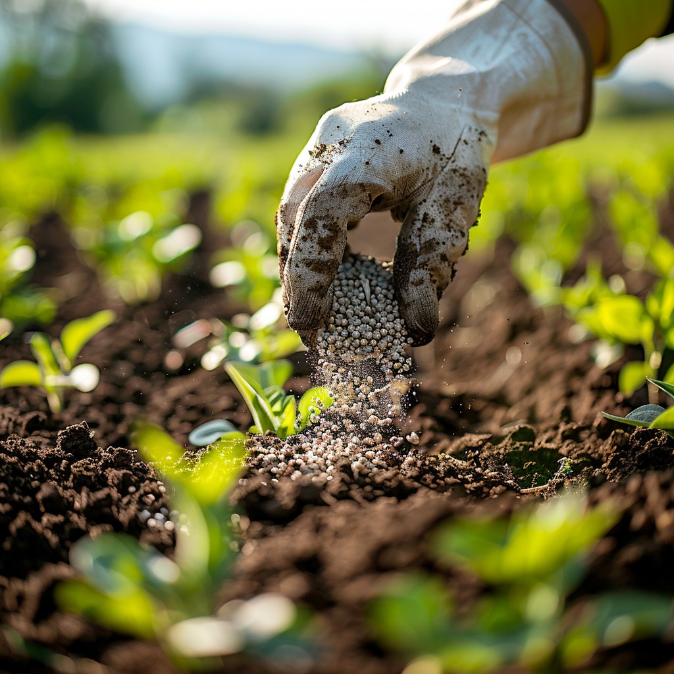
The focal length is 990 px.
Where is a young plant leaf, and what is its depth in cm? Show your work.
Pixel: (253, 399)
Opposite edges: (230, 362), (274, 432)
Apparent span = √((274 - 230)² + (432 - 362)²) = 83 px
Actual span ≈ 4.0 cm
Distance = focal length × actual span / apparent span = 990 × 4.0 / 83 = 47.7 cm
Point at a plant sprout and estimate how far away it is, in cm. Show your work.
Pixel: (187, 572)
Opposite edges: (132, 429), (213, 664)
Apparent span = √((213 - 132)² + (664 - 429)²) = 249 px
Actual span ≈ 8.6 cm
Distance = focal length × actual span / apparent span = 990 × 8.6 / 249 = 34.2 cm
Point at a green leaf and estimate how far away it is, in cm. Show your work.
Pixel: (528, 542)
Opposite edges: (441, 552), (612, 525)
Apparent span = √((612 - 441)² + (552 - 525)²) = 173 px
Actual span ≈ 5.8 cm
Distance = focal length × actual span / apparent span = 990 × 5.8 / 173 = 33.2 cm
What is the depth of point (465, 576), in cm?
35.9
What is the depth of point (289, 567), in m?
0.377
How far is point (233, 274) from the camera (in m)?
0.662
